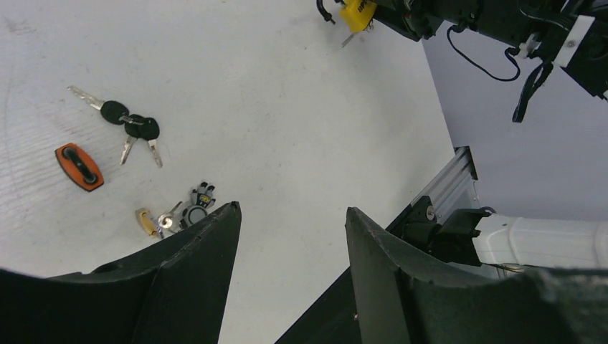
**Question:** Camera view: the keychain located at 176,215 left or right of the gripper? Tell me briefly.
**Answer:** Left!

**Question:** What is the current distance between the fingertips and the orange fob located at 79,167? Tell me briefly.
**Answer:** 19.2 cm, roughly.

